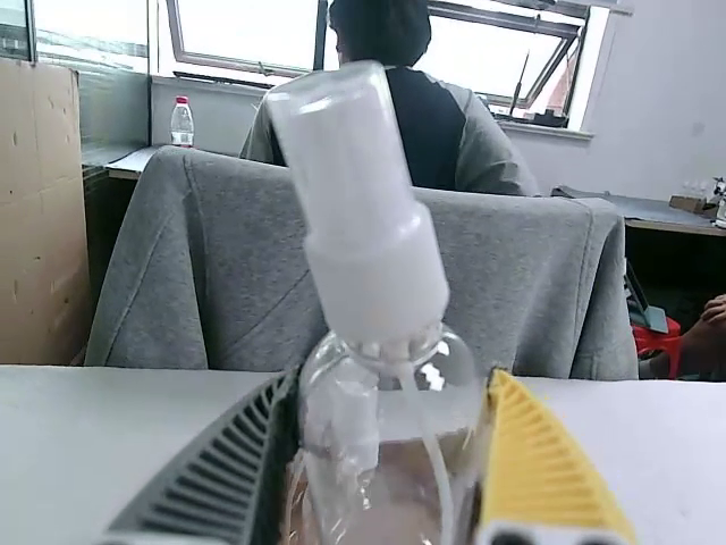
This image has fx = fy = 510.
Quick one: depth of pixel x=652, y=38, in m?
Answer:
2.464
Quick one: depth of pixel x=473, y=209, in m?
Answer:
0.479
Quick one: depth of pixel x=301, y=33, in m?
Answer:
2.415
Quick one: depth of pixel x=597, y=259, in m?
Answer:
0.507
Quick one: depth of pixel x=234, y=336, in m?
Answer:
0.508
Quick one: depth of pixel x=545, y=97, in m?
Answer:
2.595
